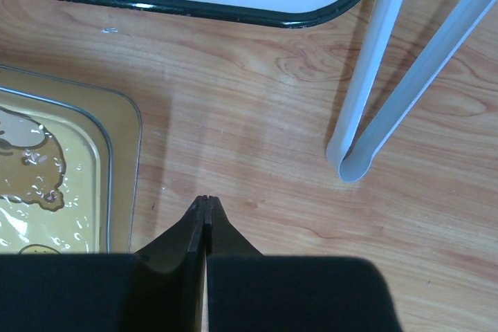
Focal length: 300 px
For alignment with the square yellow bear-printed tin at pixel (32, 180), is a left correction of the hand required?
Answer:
yes
